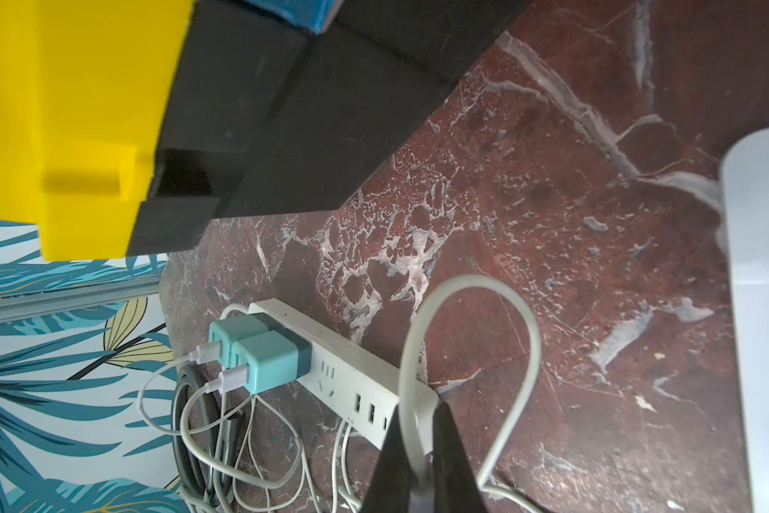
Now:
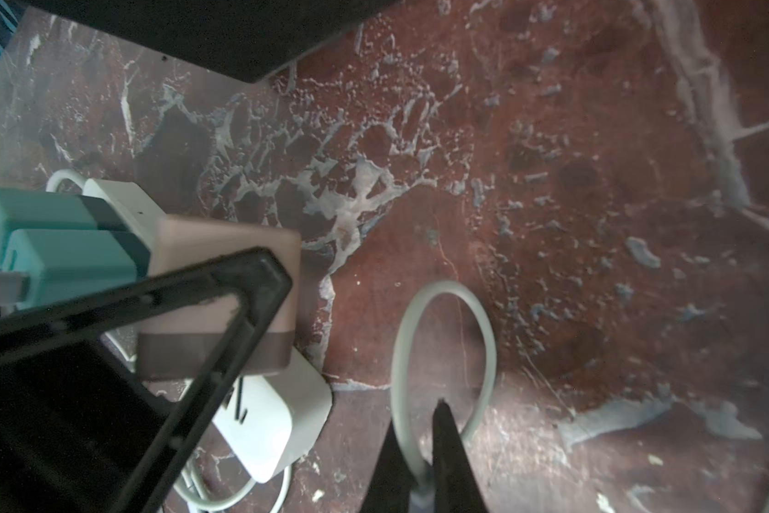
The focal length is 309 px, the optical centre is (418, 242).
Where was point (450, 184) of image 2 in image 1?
[471, 225]
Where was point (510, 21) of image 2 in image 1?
[473, 123]
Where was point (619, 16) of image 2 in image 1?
[530, 101]
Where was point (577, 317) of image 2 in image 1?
[574, 278]
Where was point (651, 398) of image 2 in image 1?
[639, 314]
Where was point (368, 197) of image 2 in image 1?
[425, 251]
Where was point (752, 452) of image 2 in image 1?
[713, 325]
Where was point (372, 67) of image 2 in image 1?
[405, 174]
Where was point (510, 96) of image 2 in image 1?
[488, 163]
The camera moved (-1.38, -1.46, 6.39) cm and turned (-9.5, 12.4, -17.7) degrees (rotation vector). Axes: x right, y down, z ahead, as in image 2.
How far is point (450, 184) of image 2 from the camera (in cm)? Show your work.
In image 1: (471, 225)
Lens distortion: small
Without the rotation = (471, 225) rotated by (9.5, -12.4, 17.7) degrees = (415, 181)
Parallax in x = 415 − 450 = -35 px
Pixels from centre = 415 − 418 = -3 px
Depth = (focal length × move right − pixels from centre × move ahead) / parallax = (309 × (-1.38) − (-3) × 6.39) / (-35) = (-426.42 − (-19.17)) / (-35) = -407.25 / (-35) = 11.6 cm
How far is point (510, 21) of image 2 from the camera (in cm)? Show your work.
In image 1: (473, 123)
Lens distortion: small, but non-square pixels can throw off triangulation
Estimated depth ≈ 10.3 cm
